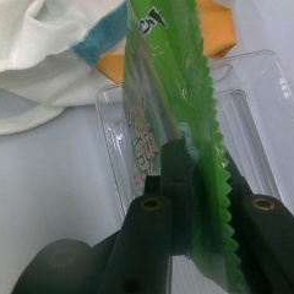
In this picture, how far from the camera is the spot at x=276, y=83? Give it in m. I'd say 0.292 m.
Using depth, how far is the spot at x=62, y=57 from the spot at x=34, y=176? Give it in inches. Approximately 5.0 in.
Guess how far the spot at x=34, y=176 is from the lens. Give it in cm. Roughly 27.8 cm from the viewpoint.
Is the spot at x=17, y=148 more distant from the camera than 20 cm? yep
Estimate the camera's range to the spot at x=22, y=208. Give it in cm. 27.1 cm from the camera.
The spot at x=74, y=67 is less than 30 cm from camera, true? yep
